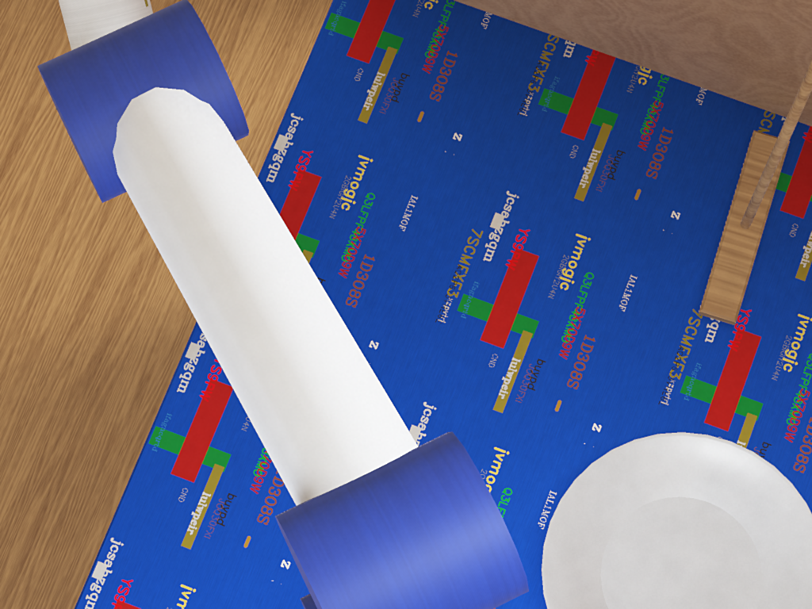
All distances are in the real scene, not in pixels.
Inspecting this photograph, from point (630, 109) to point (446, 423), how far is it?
0.303 m

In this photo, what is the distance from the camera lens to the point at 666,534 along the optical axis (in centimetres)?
174.5

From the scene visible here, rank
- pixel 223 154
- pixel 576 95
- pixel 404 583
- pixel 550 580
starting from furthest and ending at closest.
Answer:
1. pixel 576 95
2. pixel 550 580
3. pixel 223 154
4. pixel 404 583

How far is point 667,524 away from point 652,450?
59mm

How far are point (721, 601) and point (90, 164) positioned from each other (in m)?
0.624

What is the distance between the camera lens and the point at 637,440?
1.744 meters

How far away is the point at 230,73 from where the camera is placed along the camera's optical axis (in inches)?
111.46

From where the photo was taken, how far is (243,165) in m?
1.386

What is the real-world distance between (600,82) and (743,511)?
37.2 cm

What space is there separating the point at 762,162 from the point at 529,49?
0.213m

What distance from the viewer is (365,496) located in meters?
1.188

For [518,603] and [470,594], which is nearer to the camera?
[470,594]

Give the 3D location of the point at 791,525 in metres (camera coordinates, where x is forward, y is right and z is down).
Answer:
(1.732, 0.295, 0.169)

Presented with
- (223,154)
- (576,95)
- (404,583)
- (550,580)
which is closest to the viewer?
(404,583)

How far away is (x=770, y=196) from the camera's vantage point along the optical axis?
1.811 meters

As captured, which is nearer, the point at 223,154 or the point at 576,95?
the point at 223,154

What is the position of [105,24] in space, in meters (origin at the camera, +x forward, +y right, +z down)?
(1.664, -0.221, -0.206)

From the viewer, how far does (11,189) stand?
2.791 meters

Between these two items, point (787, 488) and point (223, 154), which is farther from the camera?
point (787, 488)

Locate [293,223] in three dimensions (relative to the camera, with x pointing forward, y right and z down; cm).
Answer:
(182.0, -9.1, -6.5)

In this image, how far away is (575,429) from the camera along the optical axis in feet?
5.814

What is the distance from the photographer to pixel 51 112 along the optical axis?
281.8 cm

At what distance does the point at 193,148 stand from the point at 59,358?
4.570ft
